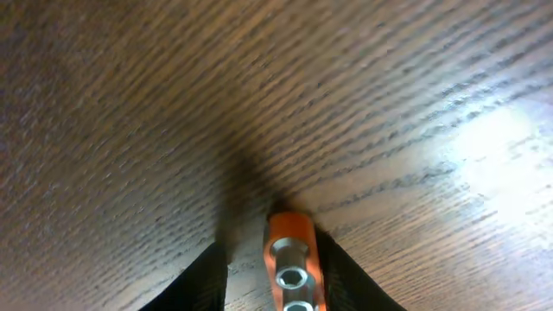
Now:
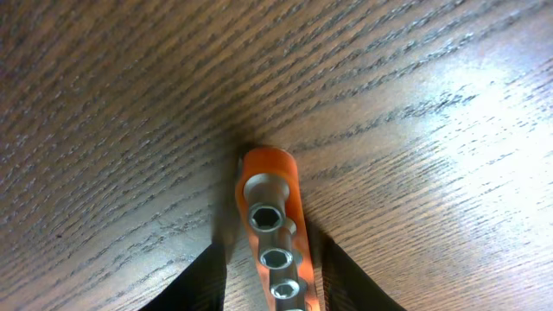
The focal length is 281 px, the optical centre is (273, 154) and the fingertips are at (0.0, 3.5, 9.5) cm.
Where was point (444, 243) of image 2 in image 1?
[441, 292]
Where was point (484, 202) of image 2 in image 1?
[473, 256]
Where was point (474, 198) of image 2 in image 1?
[463, 252]
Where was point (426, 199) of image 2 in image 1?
[419, 253]
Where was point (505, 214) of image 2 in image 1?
[494, 266]
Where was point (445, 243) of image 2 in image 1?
[442, 292]
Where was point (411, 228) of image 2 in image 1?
[409, 279]
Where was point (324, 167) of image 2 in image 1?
[327, 228]
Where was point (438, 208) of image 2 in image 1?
[431, 261]
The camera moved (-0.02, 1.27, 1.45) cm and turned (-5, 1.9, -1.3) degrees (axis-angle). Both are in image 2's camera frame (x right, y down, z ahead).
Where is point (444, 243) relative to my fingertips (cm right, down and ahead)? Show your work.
In image 1: (441, 292)
Lens distortion: small
Without the rotation = (441, 292) rotated by (5, -1.9, 1.3) degrees = (420, 264)
Disparity in x = 420 - 444 = -24 px
Pixels from centre = 420 - 273 = 147 px
Depth = (focal length × move right - pixels from centre × move ahead) / disparity = (281 × (-0.02) - 147 × 1.45) / (-24) = (-5.62 - 213.15) / (-24) = -218.77 / (-24) = 9.1 cm
Right of the camera = (x - centre x) × depth / focal length = (444 - 273) × 9.1 / 281 = 5.5 cm
Down from the camera = (y - centre y) × depth / focal length = (243 - 154) × 9.1 / 281 = 2.9 cm
From the fingertips = (right, down, depth) - fingertips = (5.5, 2.9, 9.1) - (0.0, 3.5, 9.5) = (5.5, -0.6, -0.4) cm
Would the fingertips close on that exact spot? no
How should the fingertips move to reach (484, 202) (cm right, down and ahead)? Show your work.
In image 1: (473, 256)
Lens distortion: small
Without the rotation = (473, 256) rotated by (5, -1.9, 1.3) degrees = (452, 231)
Disparity in x = 452 - 484 = -32 px
Pixels from centre = 452 - 273 = 179 px
Depth = (focal length × move right - pixels from centre × move ahead) / disparity = (281 × (-0.02) - 179 × 1.45) / (-32) = (-5.62 - 259.55) / (-32) = -265.17 / (-32) = 8.3 cm
Right of the camera = (x - centre x) × depth / focal length = (484 - 273) × 8.3 / 281 = 6.2 cm
Down from the camera = (y - centre y) × depth / focal length = (202 - 154) × 8.3 / 281 = 1.4 cm
From the fingertips = (right, down, depth) - fingertips = (6.2, 1.4, 8.3) - (0.0, 3.5, 9.5) = (6.2, -2.1, -1.2) cm
Would the fingertips close on that exact spot? no
